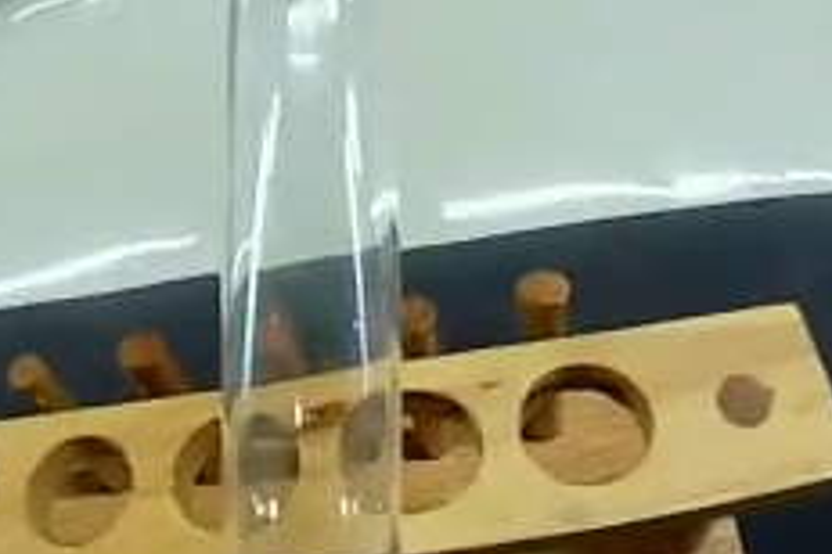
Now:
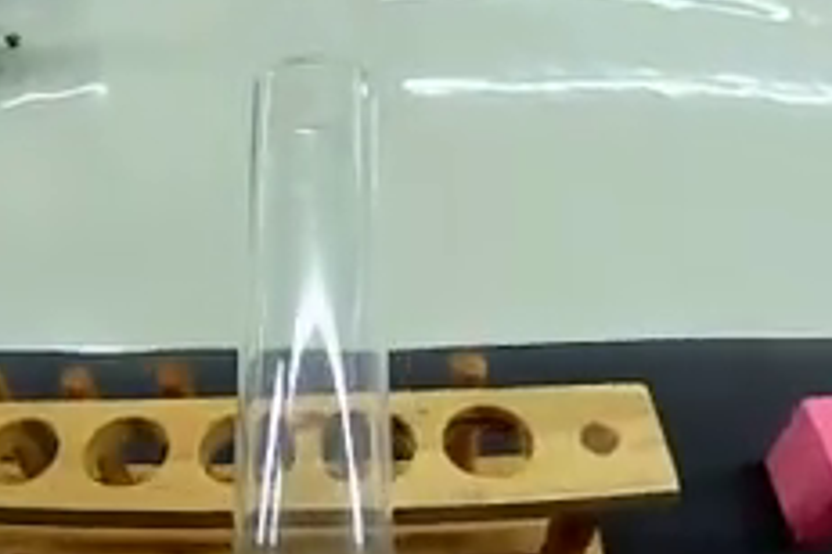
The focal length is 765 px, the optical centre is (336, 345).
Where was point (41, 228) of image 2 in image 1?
[66, 135]
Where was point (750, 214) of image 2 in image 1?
[799, 31]
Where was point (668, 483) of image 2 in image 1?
out of view
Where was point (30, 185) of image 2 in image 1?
[49, 94]
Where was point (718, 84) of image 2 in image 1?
out of view
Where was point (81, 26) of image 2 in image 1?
out of view
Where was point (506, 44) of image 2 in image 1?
out of view
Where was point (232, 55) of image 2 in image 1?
out of view
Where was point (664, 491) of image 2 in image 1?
out of view
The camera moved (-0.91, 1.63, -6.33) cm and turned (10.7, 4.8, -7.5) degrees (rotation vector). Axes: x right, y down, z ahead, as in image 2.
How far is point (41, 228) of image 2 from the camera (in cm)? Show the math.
Match in image 1: (66, 135)
Lens distortion: too large to triangulate
Depth ≈ 180.7 cm
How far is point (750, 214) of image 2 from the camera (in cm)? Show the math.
Match in image 1: (799, 31)
Lens distortion: too large to triangulate
Depth ≈ 178.7 cm
